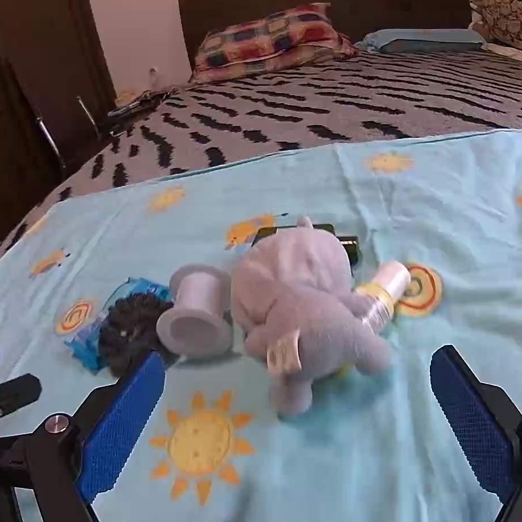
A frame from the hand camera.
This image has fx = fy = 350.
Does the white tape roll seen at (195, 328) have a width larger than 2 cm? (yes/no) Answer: yes
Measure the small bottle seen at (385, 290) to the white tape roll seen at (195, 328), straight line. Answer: It's about 11.8 cm.
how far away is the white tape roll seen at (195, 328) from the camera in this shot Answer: Maybe 20.7 cm.
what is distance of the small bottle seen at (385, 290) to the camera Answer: The depth is 20.9 cm.
